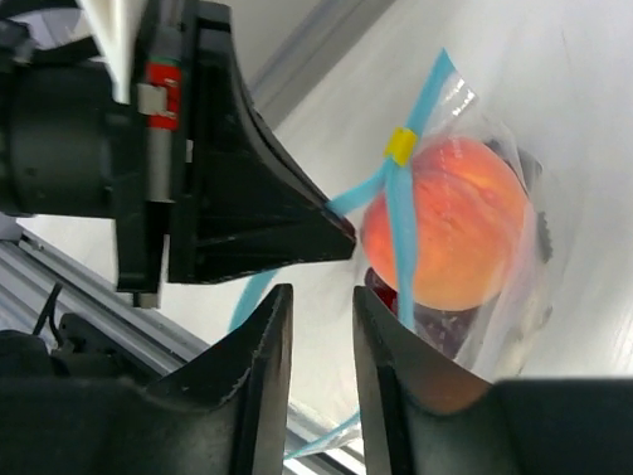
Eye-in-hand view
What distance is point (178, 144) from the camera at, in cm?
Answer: approx. 15.1 cm
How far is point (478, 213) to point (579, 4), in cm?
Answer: approx. 21.5 cm
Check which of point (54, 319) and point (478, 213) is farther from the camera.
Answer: point (54, 319)
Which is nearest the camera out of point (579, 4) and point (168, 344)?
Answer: point (579, 4)
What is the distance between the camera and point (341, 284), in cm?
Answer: approx. 39.1 cm
